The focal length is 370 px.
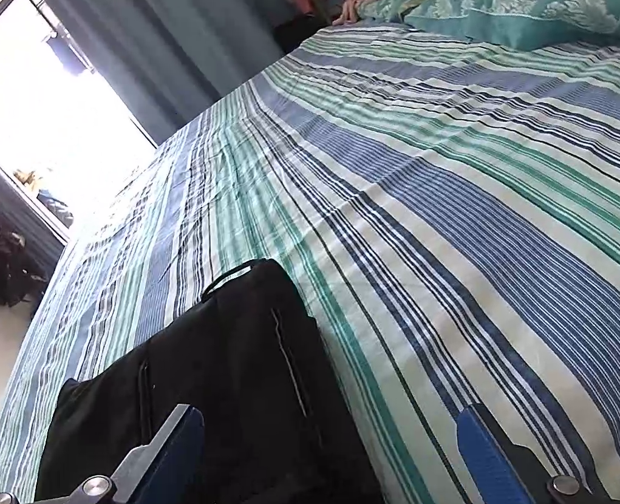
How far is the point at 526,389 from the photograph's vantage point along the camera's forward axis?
0.145 metres

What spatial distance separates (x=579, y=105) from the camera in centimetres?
27.1

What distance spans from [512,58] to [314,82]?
1.796 ft

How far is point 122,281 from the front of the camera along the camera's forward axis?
1.899ft

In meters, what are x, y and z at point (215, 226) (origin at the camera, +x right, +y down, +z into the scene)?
(-0.131, -0.037, 0.512)

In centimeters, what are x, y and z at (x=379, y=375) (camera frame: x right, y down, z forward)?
(3.8, 6.7, 19.5)

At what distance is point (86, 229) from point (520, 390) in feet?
5.079

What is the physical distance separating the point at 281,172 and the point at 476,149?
0.998 ft

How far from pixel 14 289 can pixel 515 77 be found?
2.817 meters

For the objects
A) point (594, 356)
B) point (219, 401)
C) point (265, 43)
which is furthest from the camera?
point (265, 43)

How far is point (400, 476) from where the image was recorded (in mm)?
147

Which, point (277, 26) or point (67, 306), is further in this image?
point (277, 26)

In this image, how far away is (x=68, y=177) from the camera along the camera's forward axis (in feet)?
9.338

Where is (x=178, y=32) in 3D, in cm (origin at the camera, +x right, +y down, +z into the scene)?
(-81.1, -139.0, 193.5)

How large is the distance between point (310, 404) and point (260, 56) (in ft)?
7.547

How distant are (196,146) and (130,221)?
34.4 centimetres

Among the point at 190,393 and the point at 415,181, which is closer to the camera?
the point at 190,393

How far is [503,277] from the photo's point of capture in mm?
198

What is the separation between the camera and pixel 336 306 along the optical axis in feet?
0.846

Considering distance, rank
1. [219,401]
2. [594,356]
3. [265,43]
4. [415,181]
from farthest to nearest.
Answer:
[265,43]
[415,181]
[219,401]
[594,356]

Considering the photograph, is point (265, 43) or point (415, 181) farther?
point (265, 43)

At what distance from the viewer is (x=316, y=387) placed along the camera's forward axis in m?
0.171

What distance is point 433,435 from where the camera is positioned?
154 millimetres
